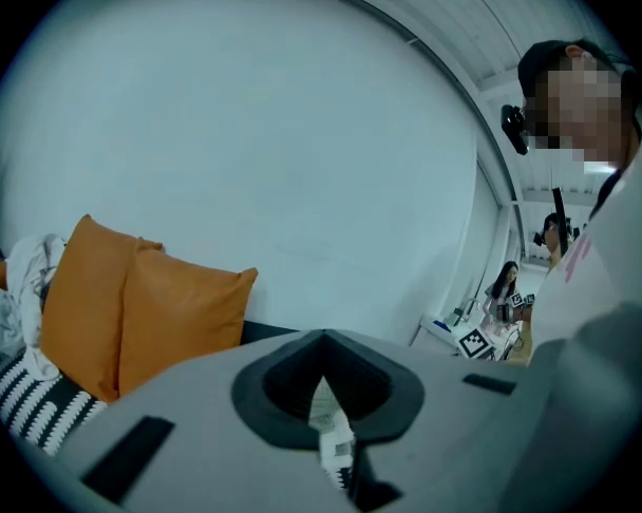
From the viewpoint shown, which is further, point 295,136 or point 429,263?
point 429,263

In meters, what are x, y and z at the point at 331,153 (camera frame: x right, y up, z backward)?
(0.039, 0.394, -0.542)

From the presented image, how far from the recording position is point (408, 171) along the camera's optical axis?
0.67 meters

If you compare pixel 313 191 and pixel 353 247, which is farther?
pixel 353 247

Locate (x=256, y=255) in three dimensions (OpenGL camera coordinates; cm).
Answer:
(-22.2, 0.1, -52.3)

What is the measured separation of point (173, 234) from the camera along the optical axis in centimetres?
41.7

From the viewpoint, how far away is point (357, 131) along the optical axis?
0.56 m

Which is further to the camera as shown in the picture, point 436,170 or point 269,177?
point 436,170

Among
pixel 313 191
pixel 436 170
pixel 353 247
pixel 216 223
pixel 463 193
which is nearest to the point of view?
pixel 216 223

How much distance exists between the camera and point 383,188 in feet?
2.11

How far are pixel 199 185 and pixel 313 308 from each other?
613 mm

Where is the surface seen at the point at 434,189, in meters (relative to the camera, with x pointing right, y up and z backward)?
(0.648, 0.380, -0.754)

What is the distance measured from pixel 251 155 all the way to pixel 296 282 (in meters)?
0.48

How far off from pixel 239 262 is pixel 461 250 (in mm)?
1381

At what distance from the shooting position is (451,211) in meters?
0.84

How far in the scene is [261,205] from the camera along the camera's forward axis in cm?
50.1

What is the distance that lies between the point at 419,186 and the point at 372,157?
0.32 metres

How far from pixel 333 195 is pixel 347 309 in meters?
0.48

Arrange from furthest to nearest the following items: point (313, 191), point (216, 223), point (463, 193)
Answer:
point (463, 193) > point (313, 191) > point (216, 223)

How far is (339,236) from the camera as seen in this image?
61.3cm

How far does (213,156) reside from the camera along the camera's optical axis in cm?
41.7

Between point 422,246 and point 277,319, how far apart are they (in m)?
0.81

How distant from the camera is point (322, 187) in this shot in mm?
557
